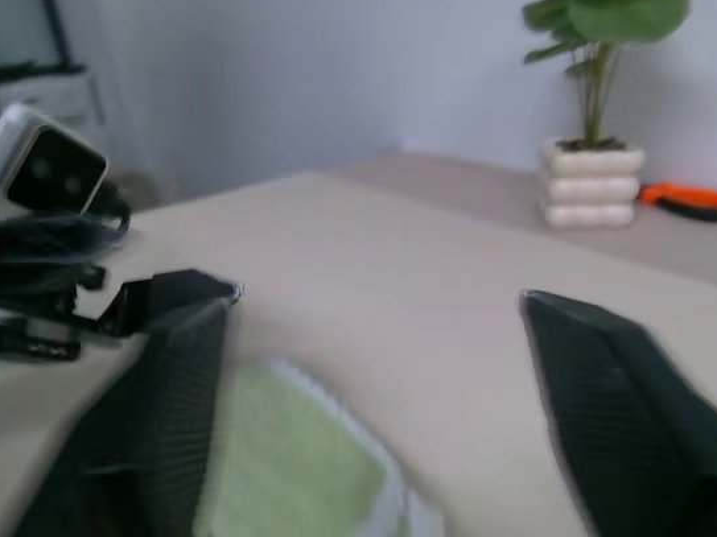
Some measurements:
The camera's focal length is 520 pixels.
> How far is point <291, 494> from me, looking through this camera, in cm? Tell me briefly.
Point <291, 494> sits 24.0 cm from the camera.
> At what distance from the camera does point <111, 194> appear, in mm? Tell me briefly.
Point <111, 194> appears at a camera distance of 280 mm.
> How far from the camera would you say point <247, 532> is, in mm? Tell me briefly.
The z-distance from the camera to point <247, 532> is 222 mm.
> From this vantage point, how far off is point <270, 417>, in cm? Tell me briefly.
From where the picture was taken, point <270, 417> is about 28.7 cm away.
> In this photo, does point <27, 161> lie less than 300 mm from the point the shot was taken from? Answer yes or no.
Yes
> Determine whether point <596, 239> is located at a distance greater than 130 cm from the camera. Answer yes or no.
No
